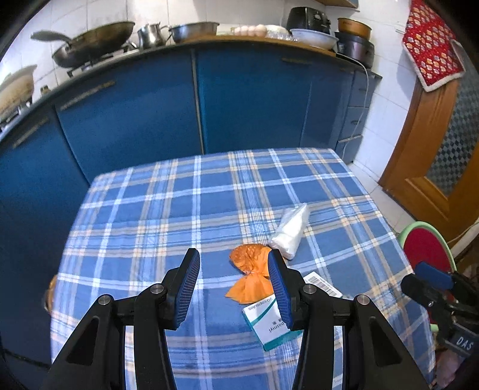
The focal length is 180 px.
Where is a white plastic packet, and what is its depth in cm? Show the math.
Position in the image: (292, 229)
Opposite edges: (280, 222), (303, 235)
Span in pixels = sqrt((303 - 280)^2 + (235 - 222)^2) = 26 px
Real span: about 3.2 cm
Distance from the camera = focal length * real span / span in pixels = 180 * 3.2 / 26 = 22.2 cm
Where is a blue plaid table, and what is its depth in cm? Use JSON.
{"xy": [144, 216], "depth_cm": 26.1}
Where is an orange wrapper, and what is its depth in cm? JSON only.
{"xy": [250, 271], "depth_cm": 18.9}
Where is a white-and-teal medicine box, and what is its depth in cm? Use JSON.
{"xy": [271, 325], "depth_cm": 13.3}
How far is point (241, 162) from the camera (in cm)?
34.3
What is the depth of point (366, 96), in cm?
80.7
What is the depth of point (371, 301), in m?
0.057
